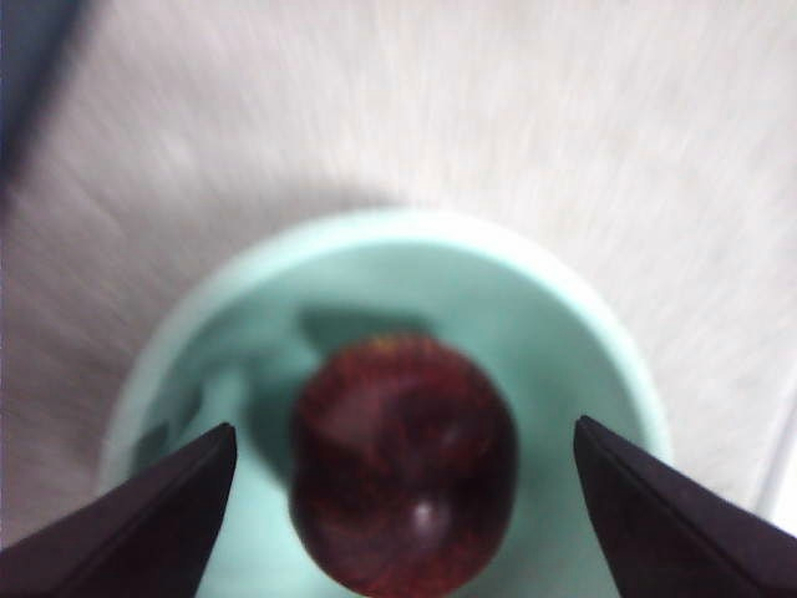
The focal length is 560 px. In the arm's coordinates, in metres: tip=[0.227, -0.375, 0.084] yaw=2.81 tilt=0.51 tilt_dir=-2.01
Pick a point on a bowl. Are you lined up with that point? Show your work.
Bowl: at (336, 280)
Where the gripper would land: (412, 435)
Offset right in the picture: about -0.018 m
Offset up in the picture: about 0.038 m
Picture right, in the arm's axes = (cos(yaw), sin(yaw)) = (cos(2.81), sin(2.81)) = (-0.946, 0.326)
Picture up, in the arm's axes = (-sin(yaw), cos(yaw)) = (-0.326, -0.946)
Move = offset right * picture right + offset up * picture up = -0.018 * (-0.946, 0.326) + 0.038 * (-0.326, -0.946) = (0.005, -0.042) m
Target = tip + move = (0.227, -0.375) + (0.005, -0.042) = (0.232, -0.417) m
Length of the move = sqrt(0.005^2 + (-0.042)^2) = 0.042 m
Lined up (within 0.02 m)? 0.042 >= 0.02, so no
